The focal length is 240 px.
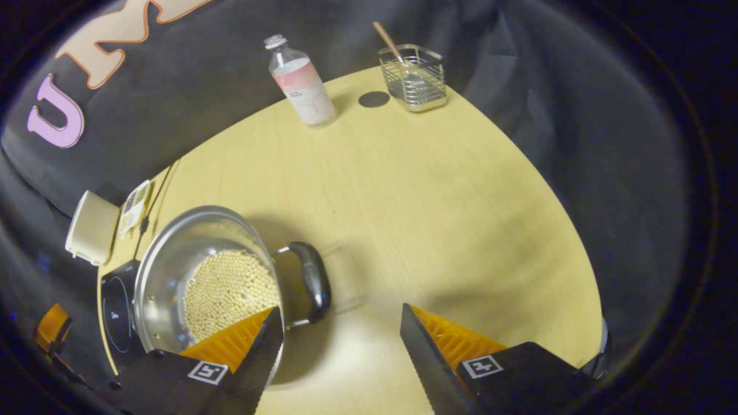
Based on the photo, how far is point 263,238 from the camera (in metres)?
0.284

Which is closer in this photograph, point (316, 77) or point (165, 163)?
point (316, 77)

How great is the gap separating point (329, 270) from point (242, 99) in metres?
0.449

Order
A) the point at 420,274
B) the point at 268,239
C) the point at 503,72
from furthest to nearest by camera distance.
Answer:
1. the point at 503,72
2. the point at 268,239
3. the point at 420,274

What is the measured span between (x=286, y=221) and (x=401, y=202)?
15.0 cm

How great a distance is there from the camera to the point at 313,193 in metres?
0.303

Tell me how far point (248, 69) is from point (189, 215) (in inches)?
13.61

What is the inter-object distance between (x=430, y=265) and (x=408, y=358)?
0.361 ft

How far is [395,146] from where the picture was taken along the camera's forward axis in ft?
1.030

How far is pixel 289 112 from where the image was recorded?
424mm

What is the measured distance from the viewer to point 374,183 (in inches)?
11.45

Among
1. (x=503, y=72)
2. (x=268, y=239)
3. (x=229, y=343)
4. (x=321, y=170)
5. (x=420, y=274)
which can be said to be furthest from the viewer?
(x=503, y=72)

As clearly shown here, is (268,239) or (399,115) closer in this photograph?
(268,239)

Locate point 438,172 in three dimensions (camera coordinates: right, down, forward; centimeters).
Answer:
(8.8, -5.0, 28.0)

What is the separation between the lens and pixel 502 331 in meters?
0.174

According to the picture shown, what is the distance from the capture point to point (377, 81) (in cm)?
41.2

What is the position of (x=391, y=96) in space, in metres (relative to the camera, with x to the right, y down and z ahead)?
(0.046, -0.227, 0.376)

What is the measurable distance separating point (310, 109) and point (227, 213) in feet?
0.731

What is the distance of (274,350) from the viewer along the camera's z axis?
105mm

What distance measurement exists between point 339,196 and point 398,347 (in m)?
0.211

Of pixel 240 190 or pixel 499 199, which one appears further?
pixel 240 190

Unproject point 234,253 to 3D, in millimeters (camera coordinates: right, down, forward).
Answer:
(-185, 72, 277)

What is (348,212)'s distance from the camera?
0.277 metres
